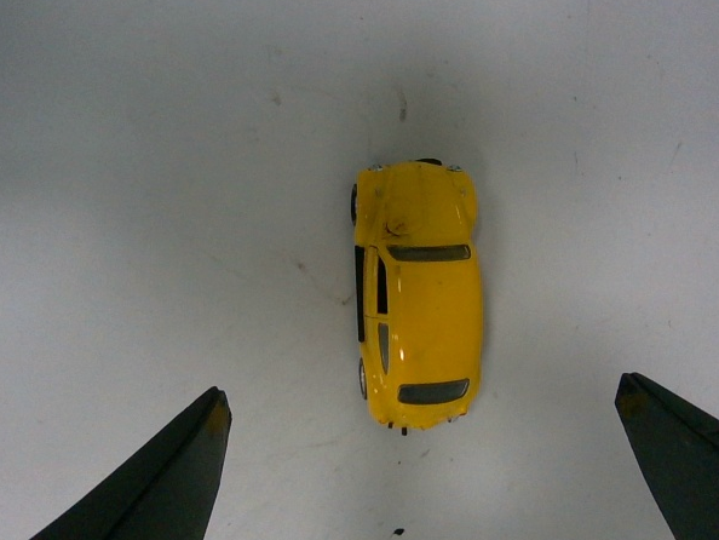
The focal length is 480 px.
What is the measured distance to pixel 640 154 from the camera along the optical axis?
21.9cm

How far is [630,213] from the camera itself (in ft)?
0.718

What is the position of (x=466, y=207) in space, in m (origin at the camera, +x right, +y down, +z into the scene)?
(0.039, -0.022, 0.175)

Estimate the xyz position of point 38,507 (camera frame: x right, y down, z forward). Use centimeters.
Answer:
(-11.6, 8.6, 17.1)

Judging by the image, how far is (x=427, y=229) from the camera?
0.166 meters

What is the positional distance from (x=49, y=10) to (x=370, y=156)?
0.126 metres

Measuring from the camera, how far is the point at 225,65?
18.4cm

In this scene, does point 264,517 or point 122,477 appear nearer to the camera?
point 122,477

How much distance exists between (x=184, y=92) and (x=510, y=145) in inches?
5.22

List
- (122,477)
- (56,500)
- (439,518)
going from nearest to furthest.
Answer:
(122,477)
(56,500)
(439,518)

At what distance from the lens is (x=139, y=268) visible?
0.585 feet

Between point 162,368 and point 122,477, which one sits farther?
point 162,368

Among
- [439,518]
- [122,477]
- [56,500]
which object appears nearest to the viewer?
[122,477]

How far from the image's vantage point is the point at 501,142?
8.08 inches

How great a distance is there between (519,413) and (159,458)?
171 mm

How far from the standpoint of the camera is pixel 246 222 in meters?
0.186

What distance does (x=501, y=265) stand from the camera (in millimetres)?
208

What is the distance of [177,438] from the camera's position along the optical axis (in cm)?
8.1

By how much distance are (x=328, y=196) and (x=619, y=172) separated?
0.133 meters

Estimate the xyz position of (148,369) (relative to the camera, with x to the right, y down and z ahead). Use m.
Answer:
(-0.079, 0.037, 0.179)

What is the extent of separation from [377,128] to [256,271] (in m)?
0.074

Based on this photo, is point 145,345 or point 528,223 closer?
point 145,345

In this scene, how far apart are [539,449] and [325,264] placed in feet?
0.415
